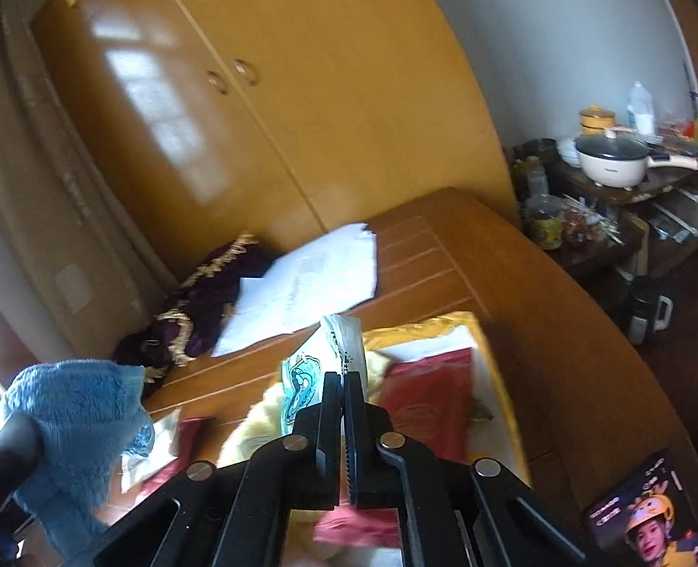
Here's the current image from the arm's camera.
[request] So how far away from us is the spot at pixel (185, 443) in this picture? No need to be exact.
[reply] 297 mm
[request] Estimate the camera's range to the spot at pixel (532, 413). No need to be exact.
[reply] 185 mm
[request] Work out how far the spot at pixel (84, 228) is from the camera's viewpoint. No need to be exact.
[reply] 462 mm
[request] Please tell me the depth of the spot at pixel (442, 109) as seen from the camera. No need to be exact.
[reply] 521 mm
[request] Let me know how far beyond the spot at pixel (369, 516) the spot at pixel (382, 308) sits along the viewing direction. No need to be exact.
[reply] 245 mm
